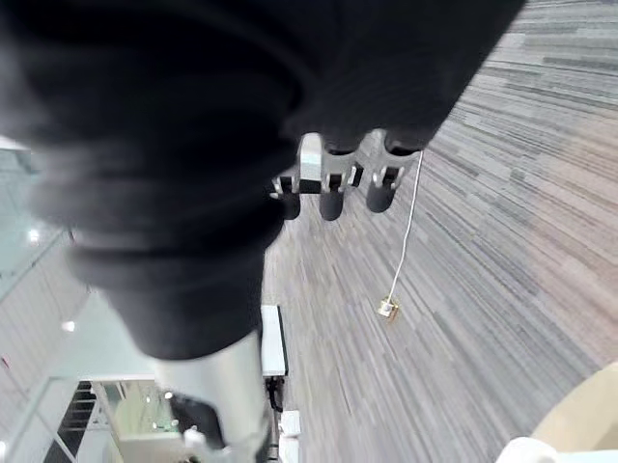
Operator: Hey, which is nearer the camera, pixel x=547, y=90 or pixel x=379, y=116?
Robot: Pixel x=379, y=116
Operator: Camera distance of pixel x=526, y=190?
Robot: 730 millimeters
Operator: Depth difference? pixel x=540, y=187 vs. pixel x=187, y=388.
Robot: 639 millimeters
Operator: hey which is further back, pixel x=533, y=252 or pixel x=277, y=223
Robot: Pixel x=533, y=252
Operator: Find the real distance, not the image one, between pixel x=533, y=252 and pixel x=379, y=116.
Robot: 836 millimeters
